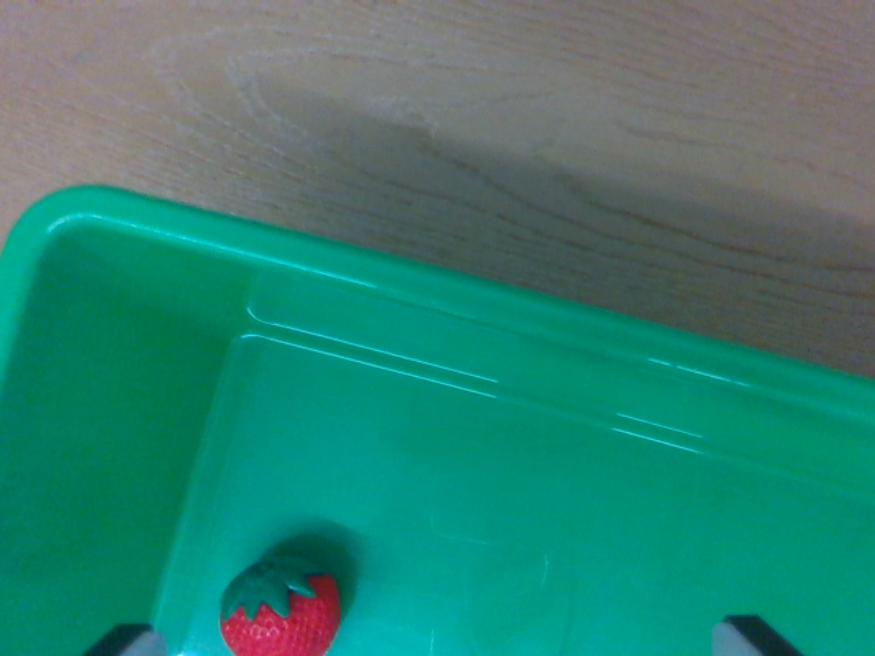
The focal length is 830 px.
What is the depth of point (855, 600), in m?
0.34
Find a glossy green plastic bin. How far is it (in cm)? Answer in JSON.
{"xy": [524, 472], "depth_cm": 35.1}
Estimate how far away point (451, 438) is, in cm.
35.3
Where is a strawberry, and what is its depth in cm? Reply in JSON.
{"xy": [280, 604], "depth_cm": 31.3}
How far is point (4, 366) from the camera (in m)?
0.24
